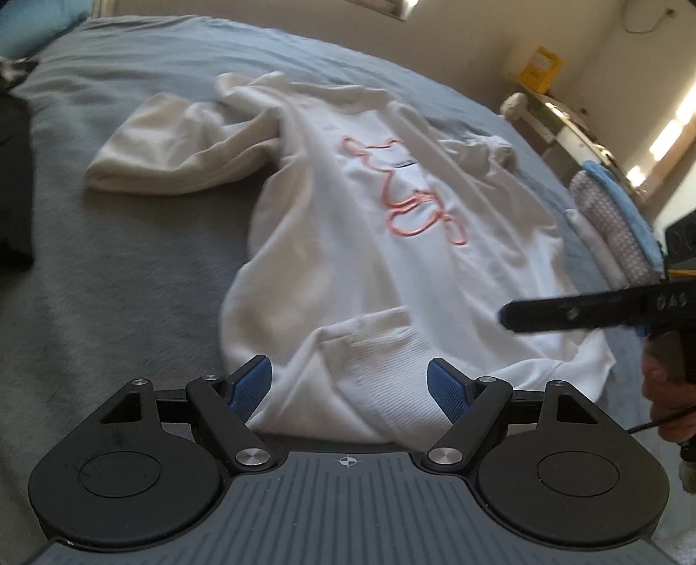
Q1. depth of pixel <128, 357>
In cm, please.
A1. 15.1 cm.

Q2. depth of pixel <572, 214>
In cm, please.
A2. 61.0 cm.

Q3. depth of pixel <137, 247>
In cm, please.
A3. 18.9 cm.

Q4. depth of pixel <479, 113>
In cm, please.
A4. 82.7 cm.

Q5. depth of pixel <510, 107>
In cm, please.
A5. 103.6 cm.

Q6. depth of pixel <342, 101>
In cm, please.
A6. 44.4 cm.

